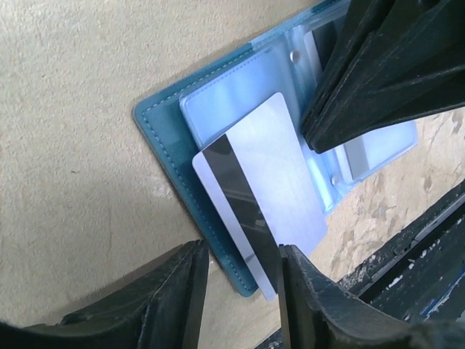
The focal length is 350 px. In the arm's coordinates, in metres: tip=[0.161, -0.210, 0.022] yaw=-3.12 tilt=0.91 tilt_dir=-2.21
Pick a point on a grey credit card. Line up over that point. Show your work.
Grey credit card: at (251, 167)
Spot straight below the gripper: (236, 246)
Error right in the picture ~ 0.007 m
Error up in the picture ~ 0.034 m
Picture right, in the arm's axes = (cos(yaw), sin(yaw)) = (cos(-3.12), sin(-3.12)) = (-1.000, -0.022)
Picture up, in the arm's axes = (-sin(yaw), cos(yaw)) = (0.022, -1.000)
Move = error right * picture right + error up * picture up = 0.007 * (-1.000, -0.022) + 0.034 * (0.022, -1.000) = (-0.006, -0.034) m
New position = tip + move = (0.161, -0.210) + (-0.006, -0.034) = (0.155, -0.244) m
Distance to move = sqrt((-0.006)**2 + (-0.034)**2) = 0.035 m
Lined up already (within 0.02 m)? 0.035 >= 0.02, so no
